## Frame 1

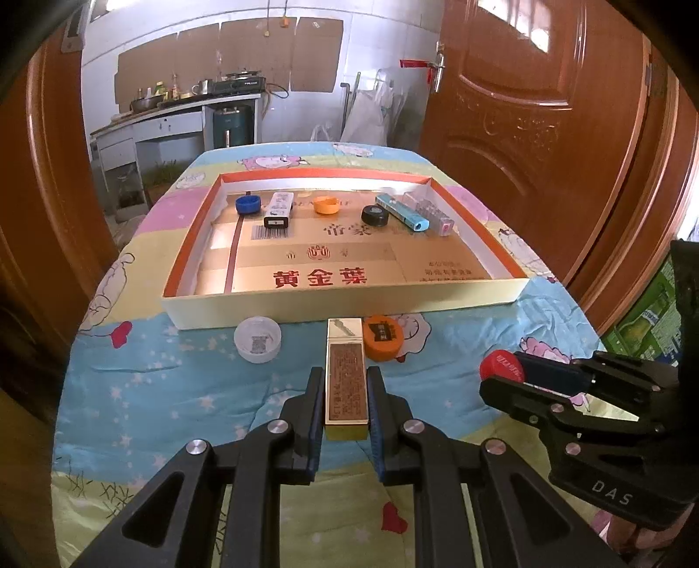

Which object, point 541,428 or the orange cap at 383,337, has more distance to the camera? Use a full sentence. Between point 541,428 and the orange cap at 383,337, the object deeper in the scene is the orange cap at 383,337.
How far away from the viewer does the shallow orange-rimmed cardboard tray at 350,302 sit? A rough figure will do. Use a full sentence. The shallow orange-rimmed cardboard tray at 350,302 sits 18 cm from the camera.
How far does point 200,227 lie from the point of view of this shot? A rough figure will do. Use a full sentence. Point 200,227 sits 22 cm from the camera.
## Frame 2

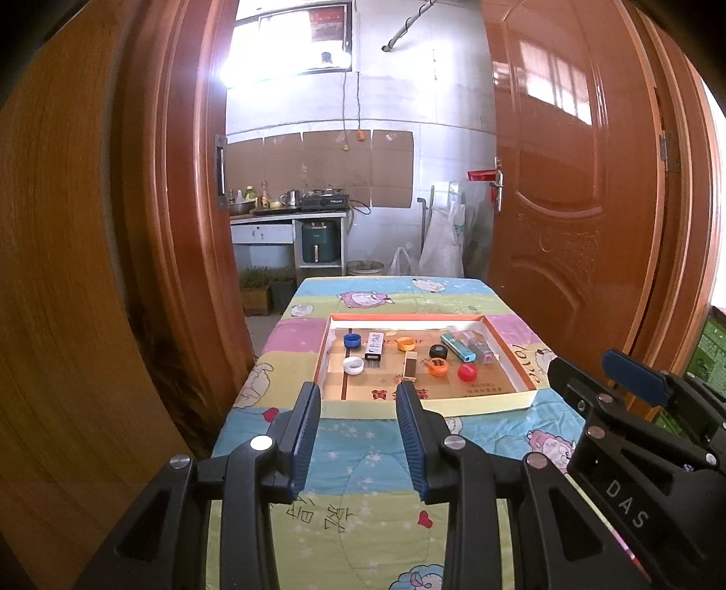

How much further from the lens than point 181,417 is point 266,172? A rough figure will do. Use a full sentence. The front-to-back separation from point 181,417 back to point 266,172 is 176 cm.
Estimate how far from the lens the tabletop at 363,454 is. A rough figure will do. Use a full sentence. From the lens, the tabletop at 363,454 is about 28 cm away.
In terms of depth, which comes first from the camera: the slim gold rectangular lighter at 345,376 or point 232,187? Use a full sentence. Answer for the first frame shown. Measured from the camera, the closer of the slim gold rectangular lighter at 345,376 and point 232,187 is the slim gold rectangular lighter at 345,376.
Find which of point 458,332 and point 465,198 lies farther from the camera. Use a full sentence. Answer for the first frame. Comparing point 465,198 and point 458,332, the more distant object is point 465,198.
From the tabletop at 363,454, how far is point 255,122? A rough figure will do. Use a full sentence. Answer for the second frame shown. The straight-line distance between the tabletop at 363,454 and point 255,122 is 252 cm.
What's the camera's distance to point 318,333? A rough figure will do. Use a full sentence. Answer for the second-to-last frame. Point 318,333 lies at roughly 18 cm from the camera.
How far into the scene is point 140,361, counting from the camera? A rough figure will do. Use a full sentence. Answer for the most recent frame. The depth at point 140,361 is 19 cm.
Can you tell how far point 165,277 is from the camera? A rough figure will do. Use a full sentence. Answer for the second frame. The camera is separated from point 165,277 by 23 cm.
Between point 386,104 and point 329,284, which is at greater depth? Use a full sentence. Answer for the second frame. Comparing point 329,284 and point 386,104, the more distant object is point 386,104.
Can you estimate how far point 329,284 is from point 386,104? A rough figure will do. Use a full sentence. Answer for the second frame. As the crow flies, point 386,104 to point 329,284 is 193 cm.
